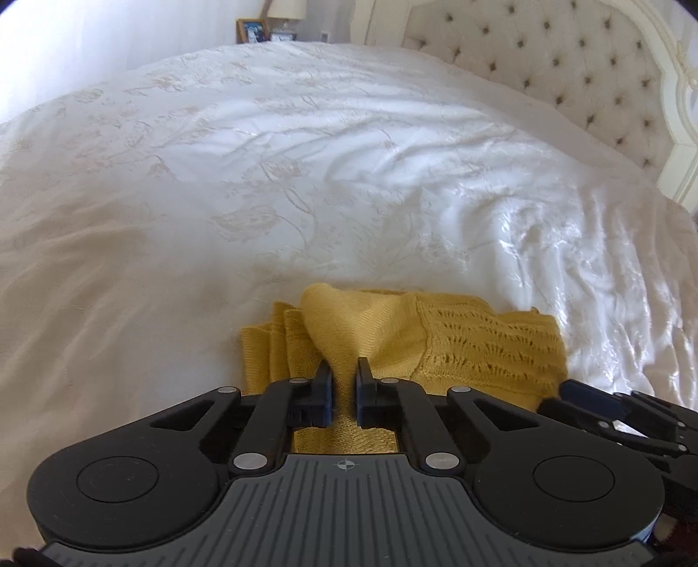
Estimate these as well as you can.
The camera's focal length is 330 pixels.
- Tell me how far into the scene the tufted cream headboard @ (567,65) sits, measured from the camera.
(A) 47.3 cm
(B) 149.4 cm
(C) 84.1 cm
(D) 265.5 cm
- C
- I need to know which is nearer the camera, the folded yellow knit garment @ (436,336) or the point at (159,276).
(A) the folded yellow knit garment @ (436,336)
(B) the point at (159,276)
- A
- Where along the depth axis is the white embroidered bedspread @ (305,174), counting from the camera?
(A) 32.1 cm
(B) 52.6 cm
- A
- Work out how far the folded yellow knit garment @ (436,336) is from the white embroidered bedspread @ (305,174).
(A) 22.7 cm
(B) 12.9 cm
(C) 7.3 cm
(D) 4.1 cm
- A
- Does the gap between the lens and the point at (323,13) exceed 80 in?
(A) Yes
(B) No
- B
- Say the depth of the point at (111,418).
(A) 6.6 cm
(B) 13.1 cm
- B
